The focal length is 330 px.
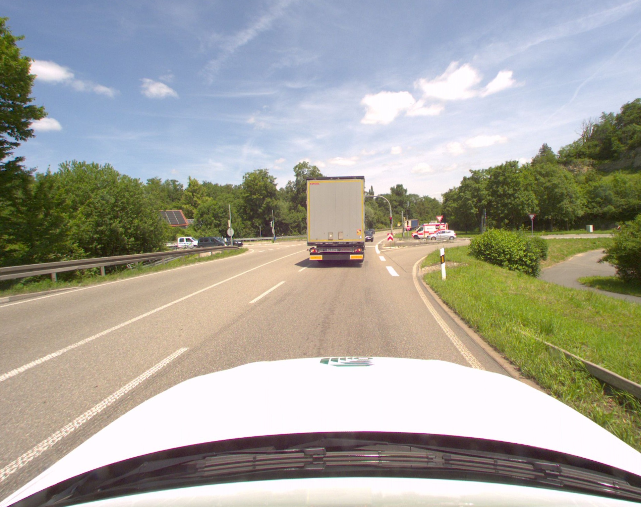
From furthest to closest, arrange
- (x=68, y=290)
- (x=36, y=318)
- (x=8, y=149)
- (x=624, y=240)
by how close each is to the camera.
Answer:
(x=624, y=240) → (x=8, y=149) → (x=68, y=290) → (x=36, y=318)

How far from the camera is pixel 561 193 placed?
51.5m

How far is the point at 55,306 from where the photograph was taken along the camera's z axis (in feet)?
25.1

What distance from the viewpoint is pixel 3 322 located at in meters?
6.46

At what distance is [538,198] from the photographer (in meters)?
53.8

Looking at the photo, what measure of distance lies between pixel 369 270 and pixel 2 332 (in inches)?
415

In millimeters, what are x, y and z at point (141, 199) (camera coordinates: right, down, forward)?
(-13753, -4204, 25972)

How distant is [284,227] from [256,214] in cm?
667

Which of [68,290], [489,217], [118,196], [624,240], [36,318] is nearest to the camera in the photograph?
[36,318]

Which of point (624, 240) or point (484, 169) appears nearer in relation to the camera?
point (624, 240)

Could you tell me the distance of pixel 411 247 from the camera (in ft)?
101

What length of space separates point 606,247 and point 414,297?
15.1 metres

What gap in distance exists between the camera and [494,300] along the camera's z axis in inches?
247

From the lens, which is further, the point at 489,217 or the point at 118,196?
the point at 489,217

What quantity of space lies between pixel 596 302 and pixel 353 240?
345 inches

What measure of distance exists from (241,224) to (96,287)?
58158 mm

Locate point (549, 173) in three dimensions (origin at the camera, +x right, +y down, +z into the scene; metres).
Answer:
(40.82, -14.03, 54.53)

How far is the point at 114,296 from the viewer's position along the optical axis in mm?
8863

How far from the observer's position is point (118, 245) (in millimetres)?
24407

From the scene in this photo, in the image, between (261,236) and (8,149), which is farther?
(261,236)

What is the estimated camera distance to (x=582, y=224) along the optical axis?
64384 mm

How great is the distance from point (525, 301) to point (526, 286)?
2952 millimetres

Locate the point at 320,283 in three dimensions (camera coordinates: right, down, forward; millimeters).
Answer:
(25, 893, 10097)
